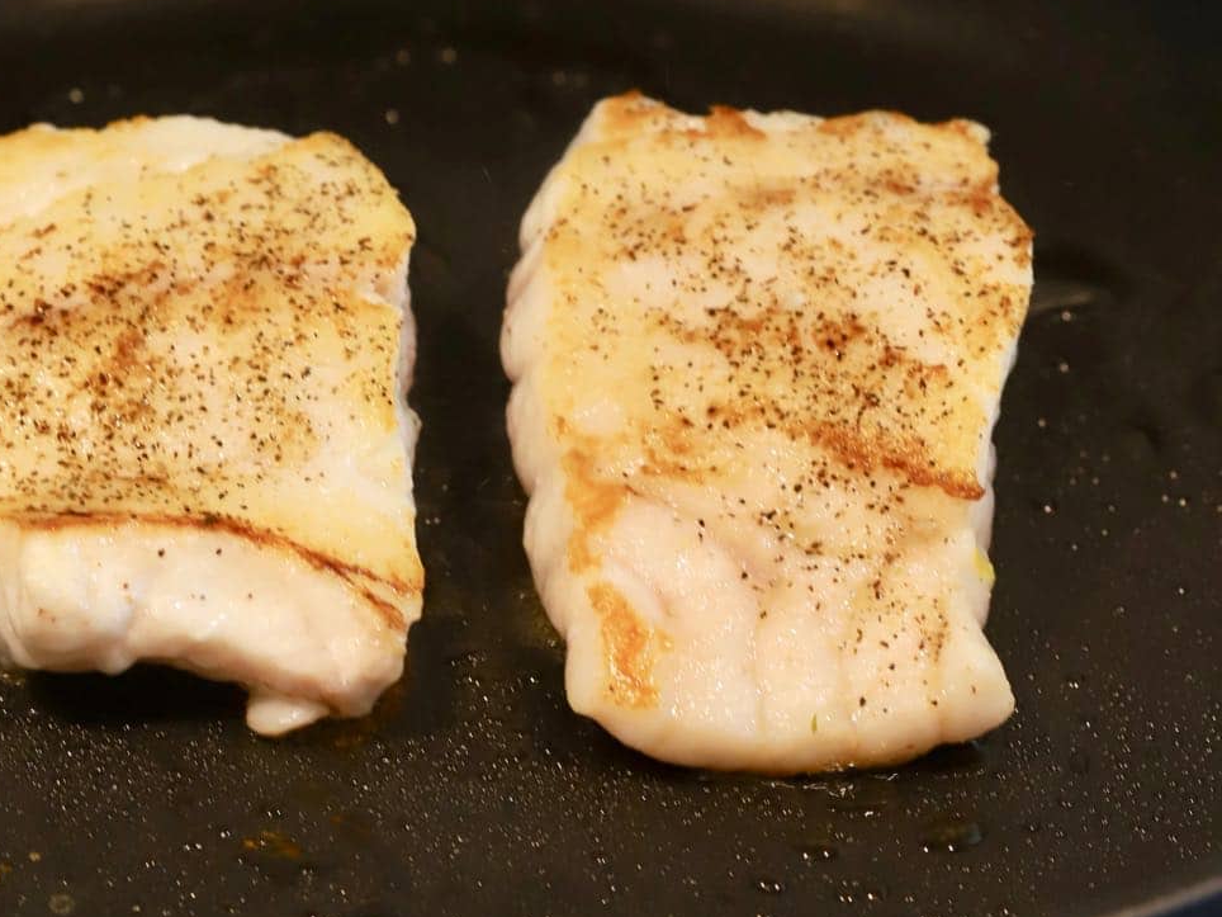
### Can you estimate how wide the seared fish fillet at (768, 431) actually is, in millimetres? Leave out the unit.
77

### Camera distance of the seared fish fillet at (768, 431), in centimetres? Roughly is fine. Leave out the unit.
56

